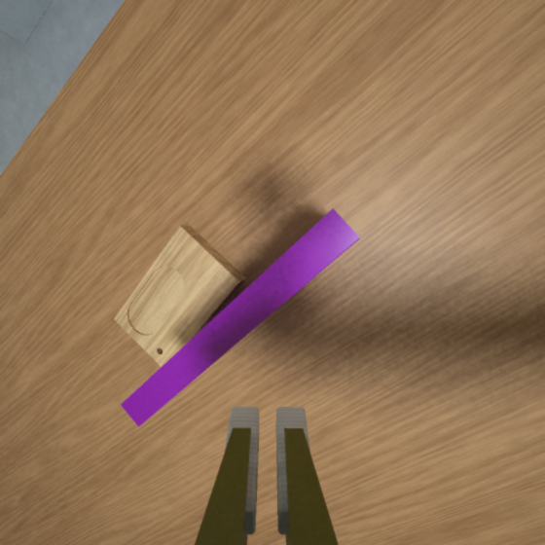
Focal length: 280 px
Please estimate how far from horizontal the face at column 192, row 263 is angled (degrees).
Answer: 0
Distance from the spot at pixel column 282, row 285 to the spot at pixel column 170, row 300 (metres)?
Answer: 0.221
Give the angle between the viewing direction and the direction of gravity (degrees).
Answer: 17
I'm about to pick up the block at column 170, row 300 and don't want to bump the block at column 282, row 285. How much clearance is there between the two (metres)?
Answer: 0.012
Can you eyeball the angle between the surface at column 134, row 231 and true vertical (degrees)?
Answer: 90
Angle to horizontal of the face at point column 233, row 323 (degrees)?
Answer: 0
